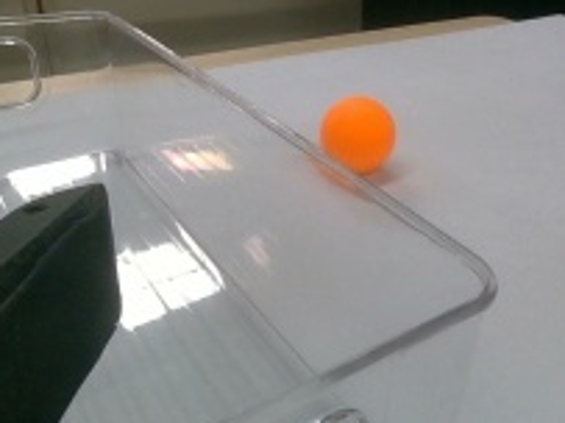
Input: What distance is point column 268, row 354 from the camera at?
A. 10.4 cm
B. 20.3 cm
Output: B
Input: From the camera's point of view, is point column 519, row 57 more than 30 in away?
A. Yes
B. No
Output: B
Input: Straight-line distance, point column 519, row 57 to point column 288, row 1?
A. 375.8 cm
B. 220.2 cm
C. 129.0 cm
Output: C
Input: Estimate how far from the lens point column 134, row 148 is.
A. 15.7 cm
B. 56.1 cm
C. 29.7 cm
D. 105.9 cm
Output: C
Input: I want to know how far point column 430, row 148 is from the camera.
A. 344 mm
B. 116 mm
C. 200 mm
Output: A
